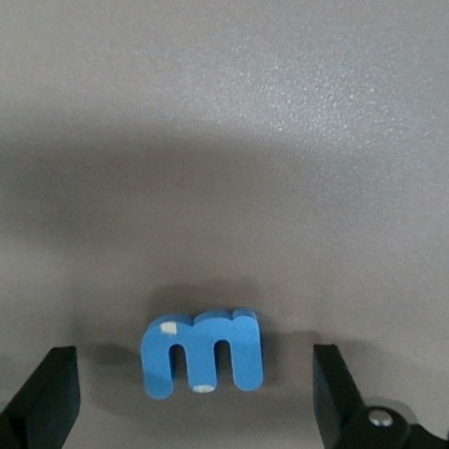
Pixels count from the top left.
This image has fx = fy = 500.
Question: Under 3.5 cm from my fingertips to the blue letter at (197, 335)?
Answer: yes

